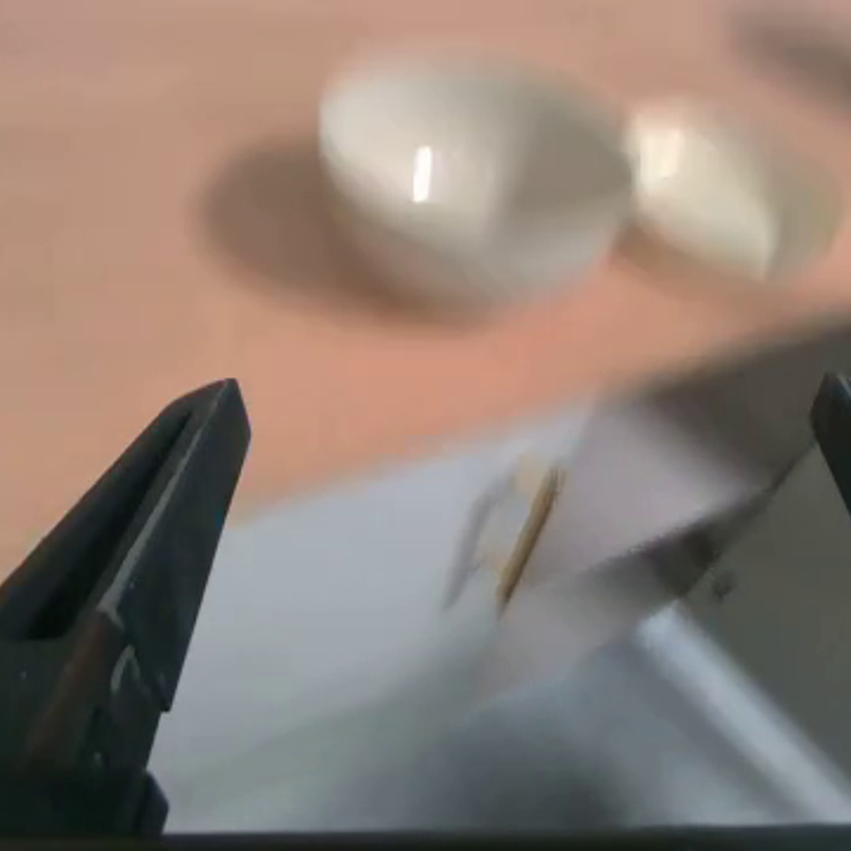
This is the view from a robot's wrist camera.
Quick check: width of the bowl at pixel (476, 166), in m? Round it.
approximately 0.14 metres
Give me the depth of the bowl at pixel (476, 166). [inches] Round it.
approximately 16 inches
